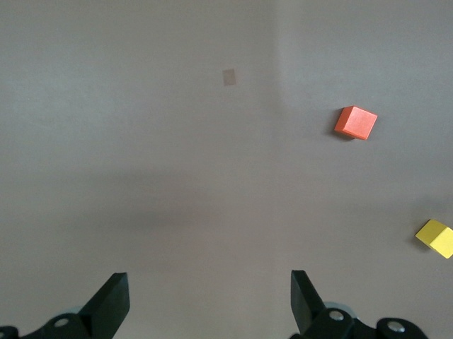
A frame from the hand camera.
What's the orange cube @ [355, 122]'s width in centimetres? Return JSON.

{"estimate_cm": 6.2}

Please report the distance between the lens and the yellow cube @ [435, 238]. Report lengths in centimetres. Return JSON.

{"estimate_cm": 54.3}

